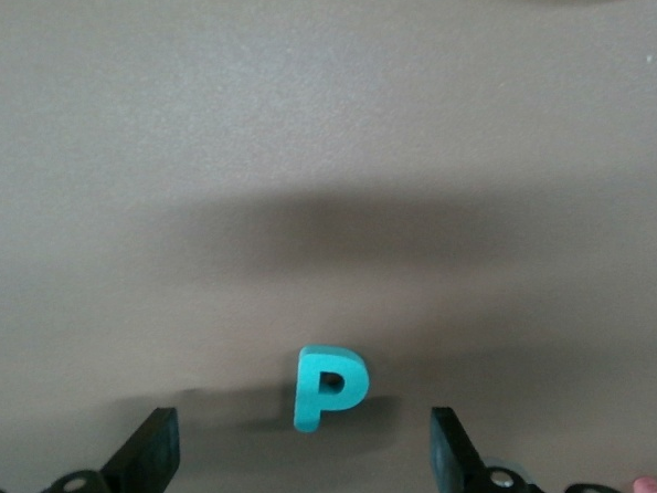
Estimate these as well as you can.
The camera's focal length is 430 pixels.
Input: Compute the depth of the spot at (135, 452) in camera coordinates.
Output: 11.8 centimeters.
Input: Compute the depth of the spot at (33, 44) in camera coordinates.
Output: 13.8 centimeters.
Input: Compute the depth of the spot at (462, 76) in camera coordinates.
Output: 14.0 centimeters.
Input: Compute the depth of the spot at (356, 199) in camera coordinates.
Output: 14.7 centimeters.
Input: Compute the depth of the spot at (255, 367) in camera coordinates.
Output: 15.8 centimeters.
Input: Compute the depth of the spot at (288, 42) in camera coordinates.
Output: 13.8 centimeters.
